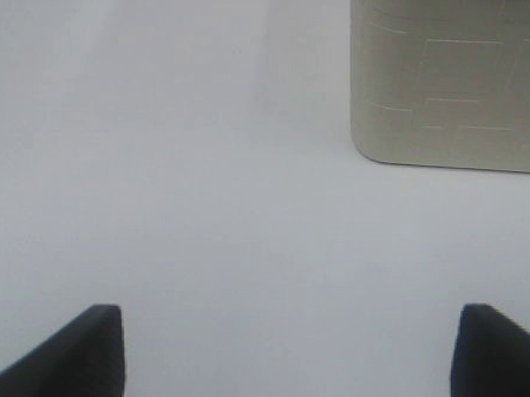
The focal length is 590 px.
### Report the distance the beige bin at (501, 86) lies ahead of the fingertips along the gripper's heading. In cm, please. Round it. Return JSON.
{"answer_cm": 30}

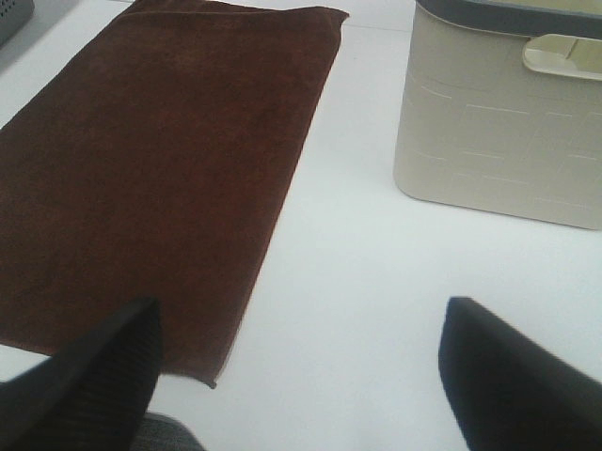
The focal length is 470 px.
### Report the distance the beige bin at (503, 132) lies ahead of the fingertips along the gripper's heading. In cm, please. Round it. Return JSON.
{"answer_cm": 28}

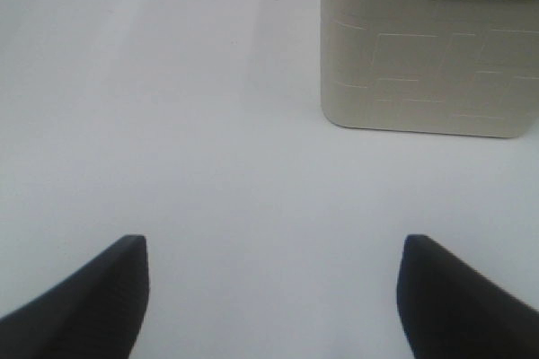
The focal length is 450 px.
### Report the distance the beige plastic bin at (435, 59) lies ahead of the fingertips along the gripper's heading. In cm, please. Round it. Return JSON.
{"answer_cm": 29}

